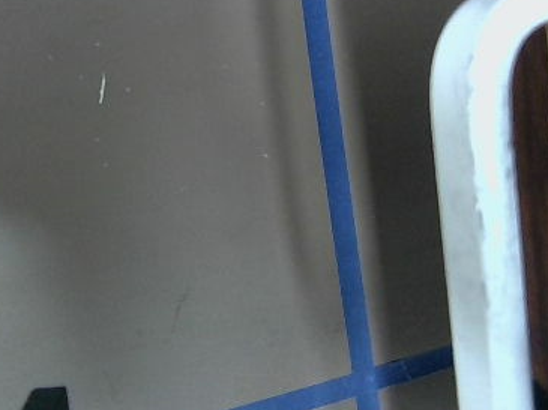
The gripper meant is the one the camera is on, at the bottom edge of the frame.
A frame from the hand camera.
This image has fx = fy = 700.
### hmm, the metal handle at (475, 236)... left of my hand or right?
right

